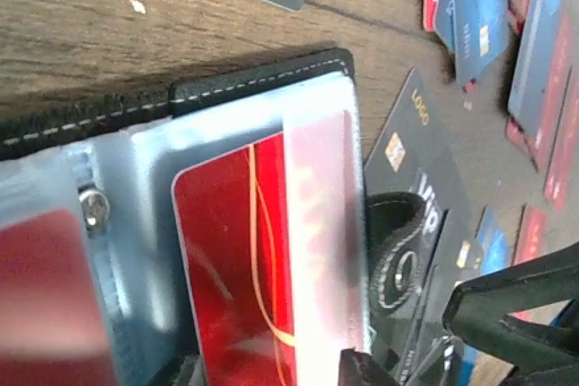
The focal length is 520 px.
From the camera's view, to which side is the gripper displaced from the red credit card seen at x=567, y=135, left or right?

left

If the gripper moved right, as seen from its wrist camera, would that carry it toward the red credit card seen at x=567, y=135?

yes

Ranking the objects by how close they appear to the image's bottom edge, closest first, does the red credit card seen at x=567, y=135 rank above the red VIP card seen at x=231, y=197?

no

Were both items moved onto the same ray from the camera without changing their distances, which would be the occluder, the red VIP card seen at x=231, y=197 or the red credit card seen at x=567, y=135?

the red VIP card

If each object's y is its pixel distance from the top edge of the image, which is farther from zero, the red VIP card seen at x=231, y=197 or the red credit card seen at x=567, y=135?

the red VIP card

